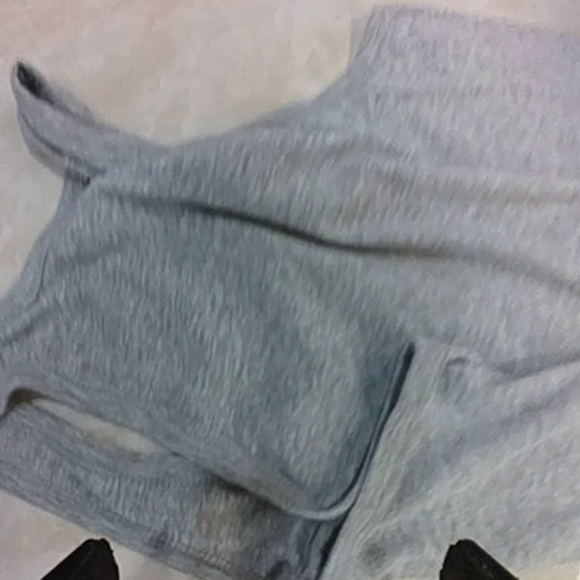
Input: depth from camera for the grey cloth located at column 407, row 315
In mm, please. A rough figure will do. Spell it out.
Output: one hundred ninety-seven millimetres
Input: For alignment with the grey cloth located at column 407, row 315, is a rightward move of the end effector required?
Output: yep
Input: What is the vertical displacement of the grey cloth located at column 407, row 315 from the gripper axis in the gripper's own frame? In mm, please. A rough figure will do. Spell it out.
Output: eight millimetres up
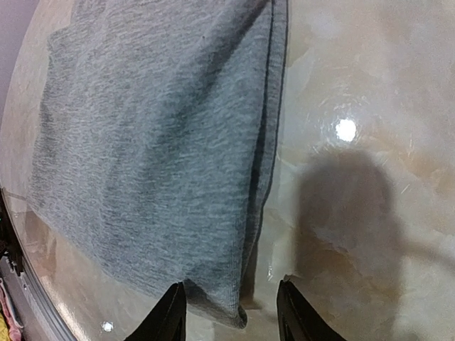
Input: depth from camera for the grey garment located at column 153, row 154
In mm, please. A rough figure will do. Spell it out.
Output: one hundred twelve millimetres
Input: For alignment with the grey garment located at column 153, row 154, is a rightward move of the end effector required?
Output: nope
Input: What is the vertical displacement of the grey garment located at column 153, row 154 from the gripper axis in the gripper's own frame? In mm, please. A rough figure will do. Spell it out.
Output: forty-seven millimetres up
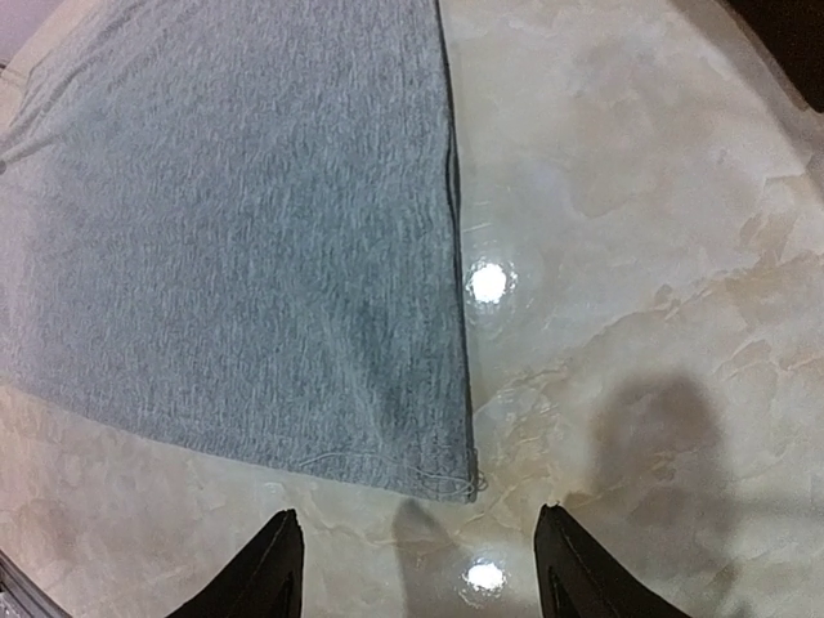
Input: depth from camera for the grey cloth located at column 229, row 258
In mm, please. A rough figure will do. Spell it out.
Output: one hundred seventy-two millimetres
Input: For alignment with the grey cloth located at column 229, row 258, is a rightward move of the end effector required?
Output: nope
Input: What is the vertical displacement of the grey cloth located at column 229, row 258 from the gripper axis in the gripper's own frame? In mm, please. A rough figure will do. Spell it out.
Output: thirty-four millimetres up
